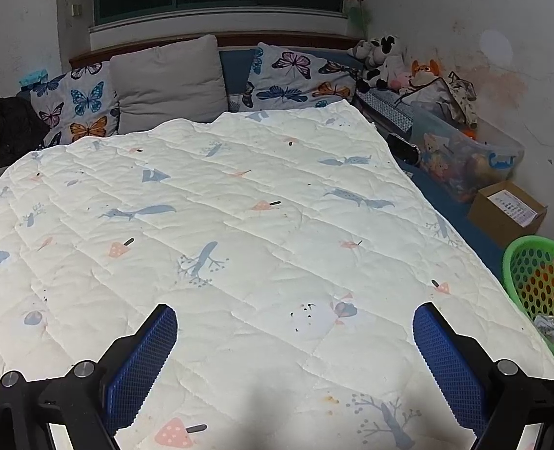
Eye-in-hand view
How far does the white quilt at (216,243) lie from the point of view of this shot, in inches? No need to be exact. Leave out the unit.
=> 12
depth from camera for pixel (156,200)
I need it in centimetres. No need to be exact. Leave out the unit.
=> 37
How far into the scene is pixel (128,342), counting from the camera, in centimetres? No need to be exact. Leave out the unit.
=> 8
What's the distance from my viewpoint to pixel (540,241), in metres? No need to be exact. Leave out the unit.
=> 0.38
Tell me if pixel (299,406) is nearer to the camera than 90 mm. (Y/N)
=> N
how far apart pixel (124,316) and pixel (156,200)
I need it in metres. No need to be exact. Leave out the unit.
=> 0.18
